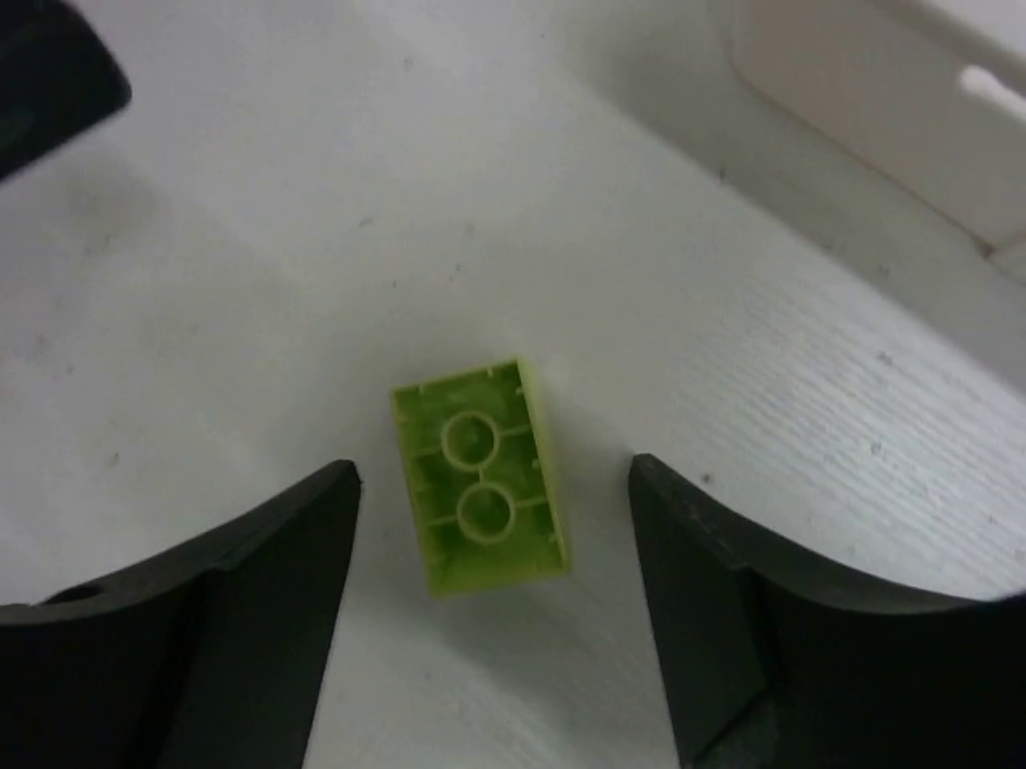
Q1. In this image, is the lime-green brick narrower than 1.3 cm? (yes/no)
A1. no

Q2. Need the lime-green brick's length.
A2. 4.6 cm

